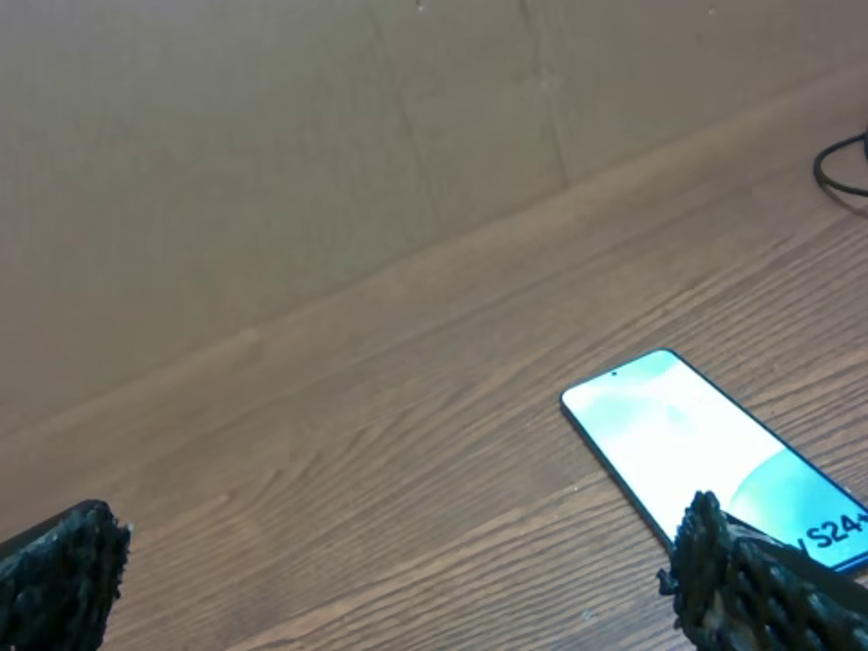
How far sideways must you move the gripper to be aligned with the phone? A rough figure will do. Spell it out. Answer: right one hundred forty millimetres
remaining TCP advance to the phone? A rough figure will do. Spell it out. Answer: one hundred seventy millimetres
